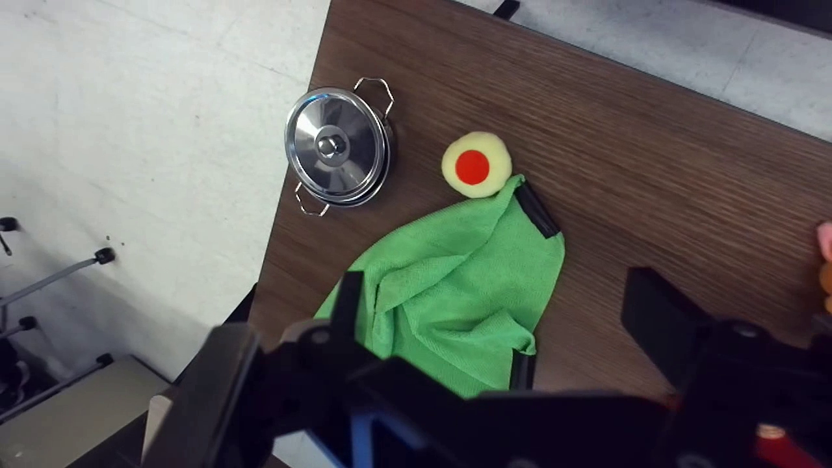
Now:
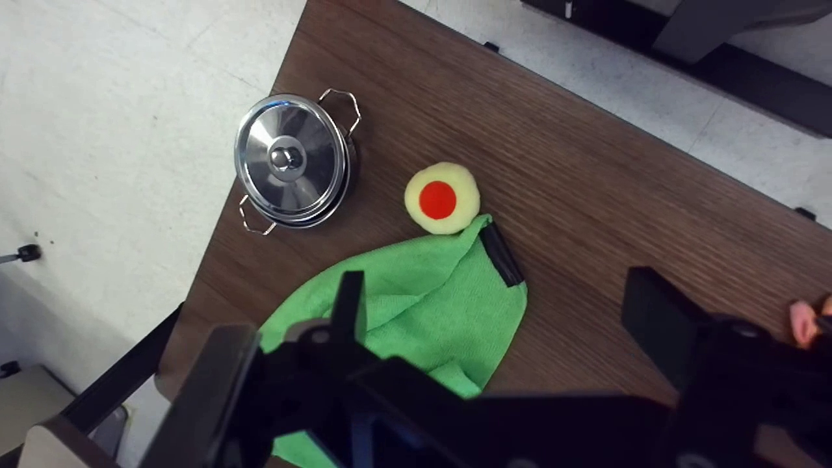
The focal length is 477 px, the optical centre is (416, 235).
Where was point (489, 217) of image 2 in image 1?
[521, 177]
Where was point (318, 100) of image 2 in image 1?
[354, 89]
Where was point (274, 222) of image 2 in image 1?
[327, 204]
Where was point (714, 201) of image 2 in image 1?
[735, 137]
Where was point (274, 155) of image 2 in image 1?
[321, 143]
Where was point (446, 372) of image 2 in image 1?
[497, 320]
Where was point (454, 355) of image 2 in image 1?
[502, 304]
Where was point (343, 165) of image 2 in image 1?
[383, 145]
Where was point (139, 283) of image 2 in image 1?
[204, 273]
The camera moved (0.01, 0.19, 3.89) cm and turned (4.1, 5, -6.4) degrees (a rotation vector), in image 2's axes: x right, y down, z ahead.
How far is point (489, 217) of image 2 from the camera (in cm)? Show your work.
Match in image 1: (521, 177)
Lens distortion: small
Without the rotation = (521, 177) rotated by (-4.1, -5, 6.4) degrees = (481, 221)
Disparity in x = 481 - 489 = -8 px, too small to triangulate
Estimated depth ~ 36.4 cm
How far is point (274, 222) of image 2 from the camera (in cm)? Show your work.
Match in image 1: (327, 204)
Lens distortion: small
Without the rotation = (327, 204) rotated by (-4.1, -5, 6.4) degrees = (286, 226)
Disparity in x = 286 - 274 = 12 px
Pixels from centre = 286 - 416 = -130 px
Depth = (focal length * move right - pixels from centre * move ahead) / disparity = (477 * 0.01 - (-130) * 3.89) / 12 = (4.77 - (-505.7)) / 12 = 510.47 / 12 = 42.5 cm
